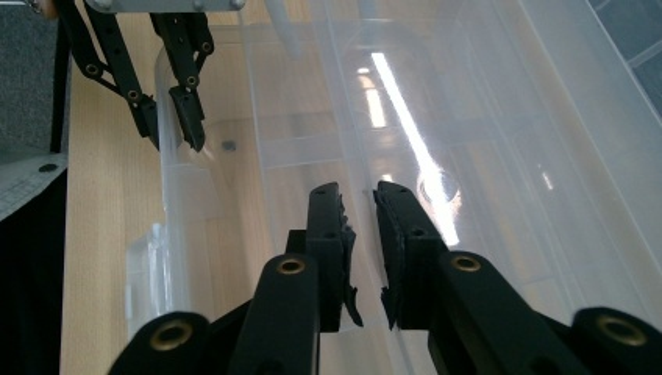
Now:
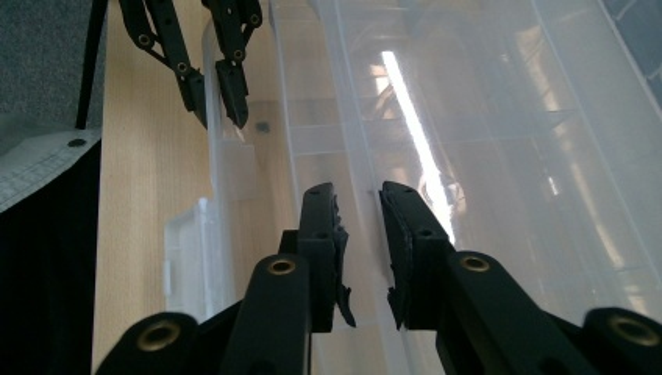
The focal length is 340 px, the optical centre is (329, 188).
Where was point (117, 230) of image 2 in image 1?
[85, 255]
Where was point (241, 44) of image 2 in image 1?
[194, 71]
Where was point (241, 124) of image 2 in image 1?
[198, 147]
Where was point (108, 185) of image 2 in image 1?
[75, 210]
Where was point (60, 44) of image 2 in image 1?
[39, 65]
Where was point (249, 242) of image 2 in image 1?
[217, 261]
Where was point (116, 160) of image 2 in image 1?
[82, 185]
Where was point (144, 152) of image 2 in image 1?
[111, 176]
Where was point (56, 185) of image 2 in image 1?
[27, 211]
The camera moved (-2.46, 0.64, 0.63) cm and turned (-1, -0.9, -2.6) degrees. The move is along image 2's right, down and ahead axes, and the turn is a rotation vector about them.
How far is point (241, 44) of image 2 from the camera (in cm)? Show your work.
Same point in image 1: (194, 71)
Lens distortion: small
With the camera's turn undone = (194, 71) rotated by (1, 0.9, 2.6) degrees = (205, 59)
Parallax in x = 205 - 241 = -36 px
Pixels from centre = 205 - 329 = -124 px
Depth = (focal length * move right - pixels from centre * move ahead) / parallax = (340 * (-2.46) - (-124) * 0.63) / (-36) = (-836.4 - (-78.12)) / (-36) = -758.28 / (-36) = 21.1 cm
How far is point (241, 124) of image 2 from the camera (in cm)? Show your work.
Same point in image 1: (198, 147)
Lens distortion: small
With the camera's turn undone = (198, 147) rotated by (1, 0.9, 2.6) degrees = (206, 135)
Parallax in x = 206 - 241 = -35 px
Pixels from centre = 206 - 329 = -123 px
Depth = (focal length * move right - pixels from centre * move ahead) / parallax = (340 * (-2.46) - (-123) * 0.63) / (-35) = (-836.4 - (-77.49)) / (-35) = -758.91 / (-35) = 21.7 cm
